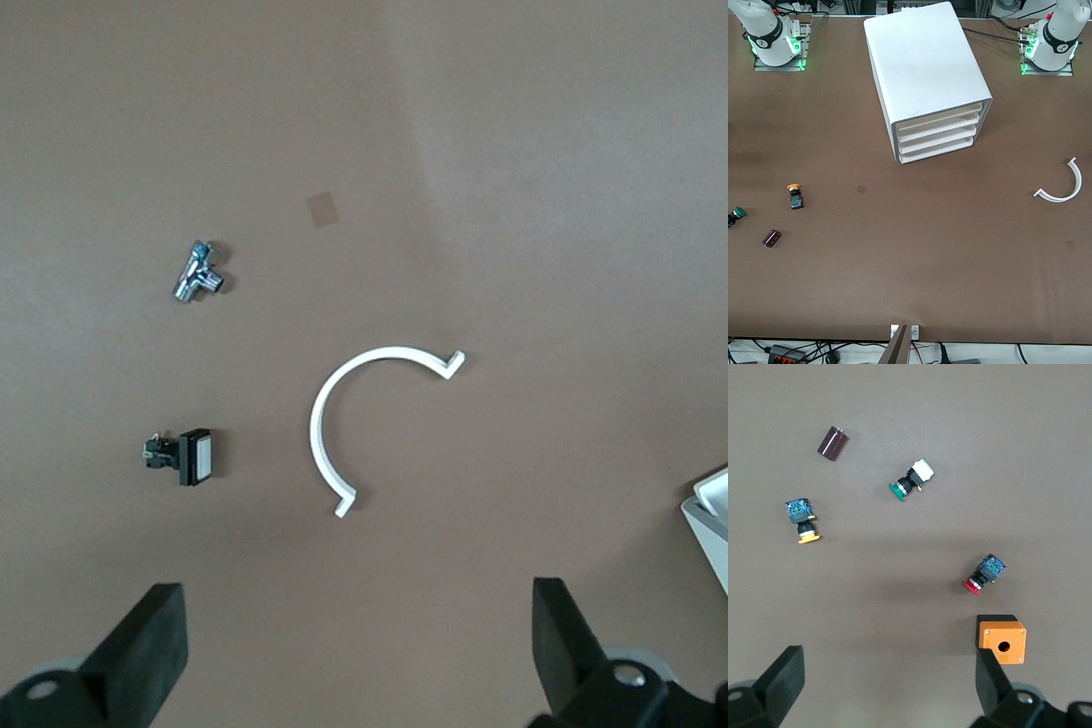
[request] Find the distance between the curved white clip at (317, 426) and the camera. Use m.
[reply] About 0.571m
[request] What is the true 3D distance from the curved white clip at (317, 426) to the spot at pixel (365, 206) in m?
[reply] About 0.215m
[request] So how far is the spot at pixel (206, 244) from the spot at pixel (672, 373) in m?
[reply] About 0.465m
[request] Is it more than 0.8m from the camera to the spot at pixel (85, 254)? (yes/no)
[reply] No
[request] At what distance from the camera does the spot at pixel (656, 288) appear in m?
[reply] About 0.548m
